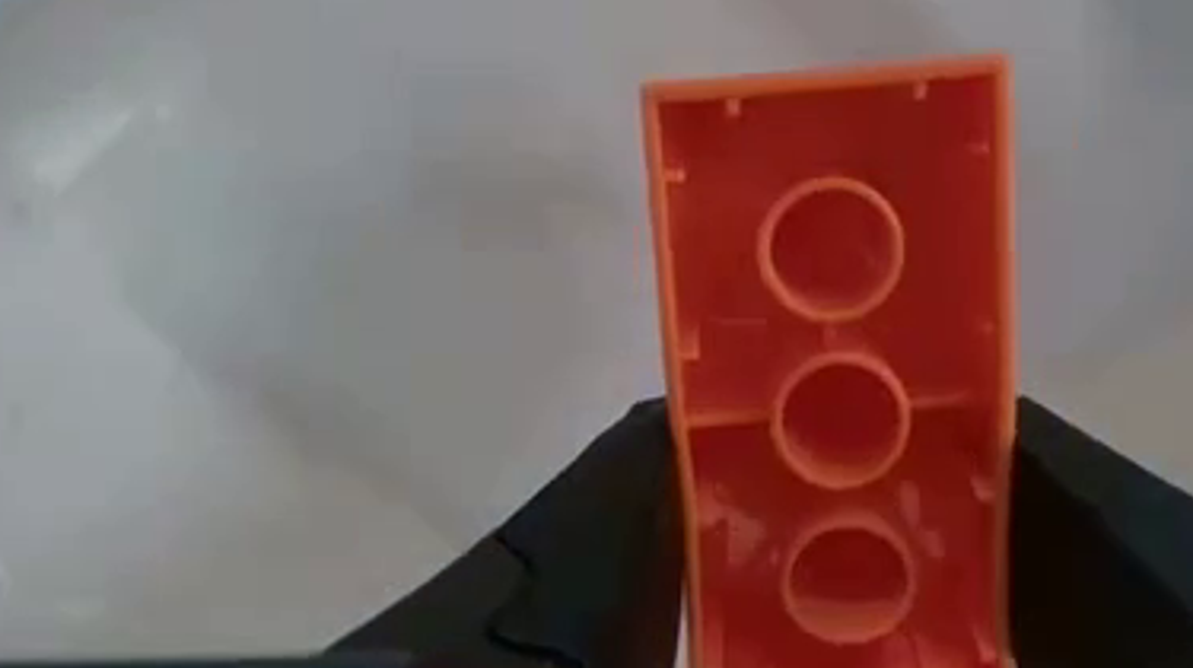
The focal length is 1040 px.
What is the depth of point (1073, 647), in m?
0.078
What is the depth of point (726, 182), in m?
0.091
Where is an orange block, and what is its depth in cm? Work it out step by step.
Location: (831, 173)
Edges: (673, 414), (1012, 391)
Span in the image = sqrt((1012 - 673)^2 + (414 - 391)^2) = 340 px
Physical span ≈ 3.1 cm
Distance from the camera = focal length * physical span / span in the image = 1040 * 3.1 / 340 = 9.5 cm
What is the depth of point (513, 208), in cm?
13.5
